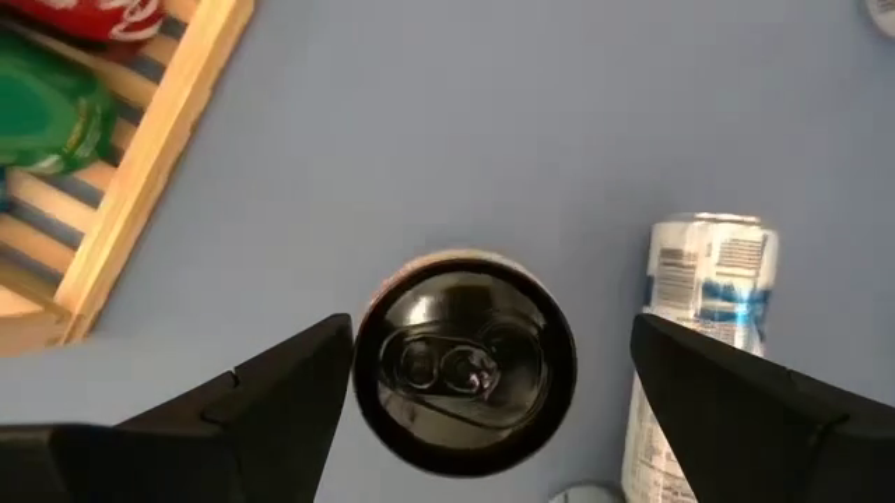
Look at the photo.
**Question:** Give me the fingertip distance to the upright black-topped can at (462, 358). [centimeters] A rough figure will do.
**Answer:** 1 centimeter.

